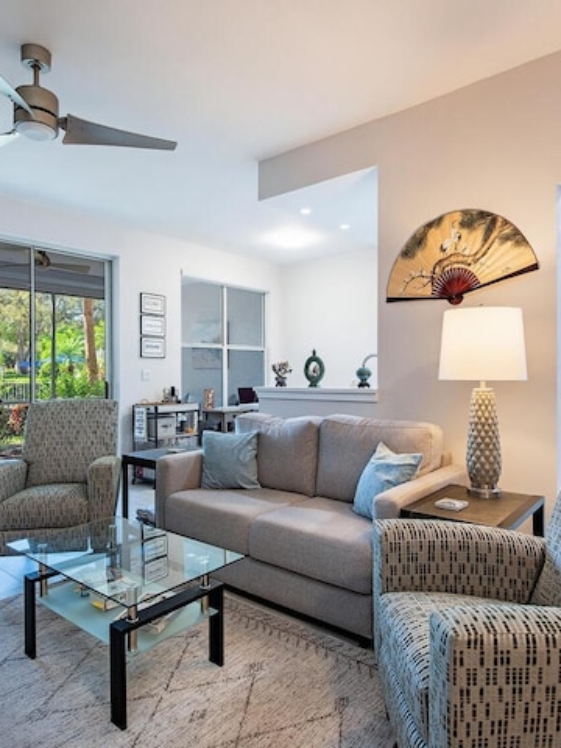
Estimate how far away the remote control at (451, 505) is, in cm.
218.8
